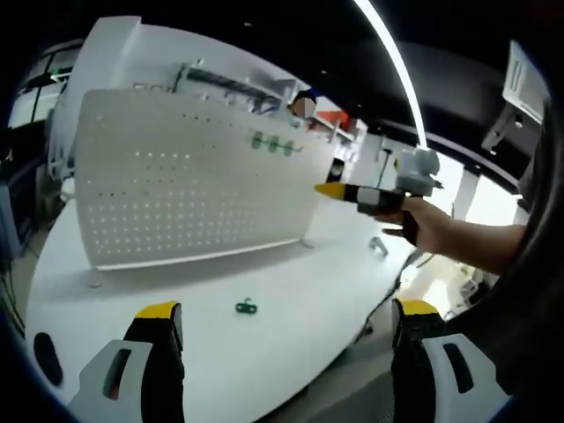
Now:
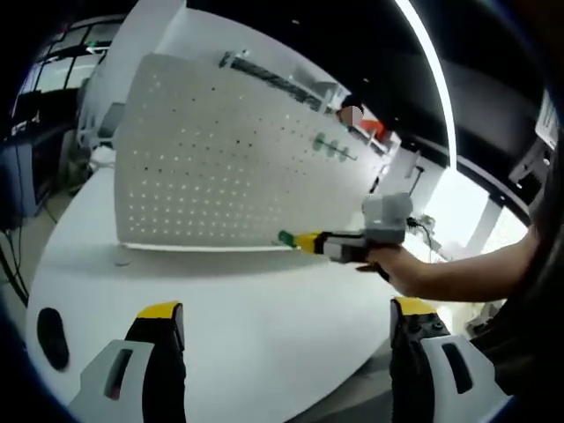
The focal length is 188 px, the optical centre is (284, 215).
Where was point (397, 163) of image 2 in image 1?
[365, 149]
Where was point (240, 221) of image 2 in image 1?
[203, 229]
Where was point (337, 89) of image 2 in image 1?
[295, 85]
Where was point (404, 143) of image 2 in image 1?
[371, 128]
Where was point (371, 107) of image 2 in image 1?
[332, 97]
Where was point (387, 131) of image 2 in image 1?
[352, 119]
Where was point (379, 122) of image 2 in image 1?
[343, 111]
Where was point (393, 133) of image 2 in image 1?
[358, 120]
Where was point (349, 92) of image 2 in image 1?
[308, 87]
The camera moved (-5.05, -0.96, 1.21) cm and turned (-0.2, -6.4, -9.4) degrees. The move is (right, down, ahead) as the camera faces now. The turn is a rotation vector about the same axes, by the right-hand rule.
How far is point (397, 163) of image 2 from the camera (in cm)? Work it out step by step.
Match in image 1: (365, 149)
Lens distortion: too large to triangulate
Estimated depth: about 441.6 cm
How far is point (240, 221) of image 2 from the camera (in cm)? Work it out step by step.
Match in image 1: (203, 229)
Lens distortion: too large to triangulate
Estimated depth: about 41.5 cm
